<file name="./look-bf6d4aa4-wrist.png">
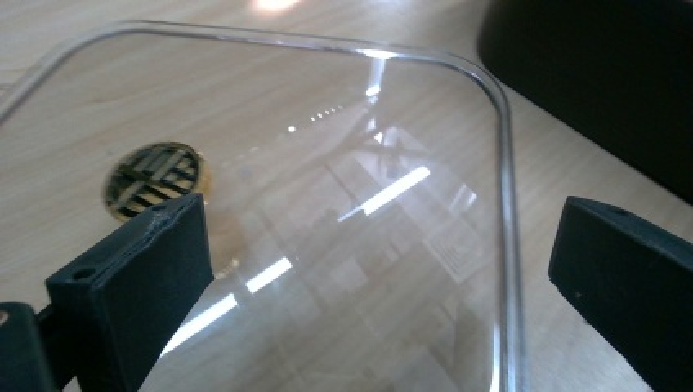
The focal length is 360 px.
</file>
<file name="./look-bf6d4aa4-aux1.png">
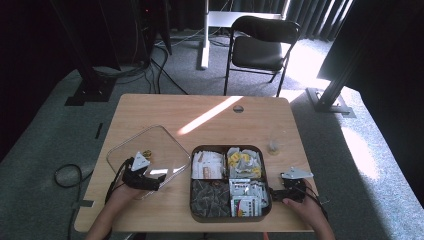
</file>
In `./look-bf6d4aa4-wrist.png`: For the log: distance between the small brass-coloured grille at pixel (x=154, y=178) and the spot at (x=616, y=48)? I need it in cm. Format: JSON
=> {"result_cm": 17.6}
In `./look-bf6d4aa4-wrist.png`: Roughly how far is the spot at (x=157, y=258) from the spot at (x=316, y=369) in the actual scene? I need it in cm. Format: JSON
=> {"result_cm": 7.1}
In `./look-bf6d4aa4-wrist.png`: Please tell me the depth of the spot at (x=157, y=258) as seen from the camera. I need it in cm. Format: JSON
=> {"result_cm": 6.5}
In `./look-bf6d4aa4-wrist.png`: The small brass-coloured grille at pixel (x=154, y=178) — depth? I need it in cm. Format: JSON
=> {"result_cm": 11.5}
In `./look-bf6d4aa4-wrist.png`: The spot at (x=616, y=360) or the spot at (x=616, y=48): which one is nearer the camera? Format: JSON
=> {"result": "spot at (x=616, y=360)"}
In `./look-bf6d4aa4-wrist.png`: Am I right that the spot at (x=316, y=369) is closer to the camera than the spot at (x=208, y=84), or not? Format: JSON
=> {"result": true}
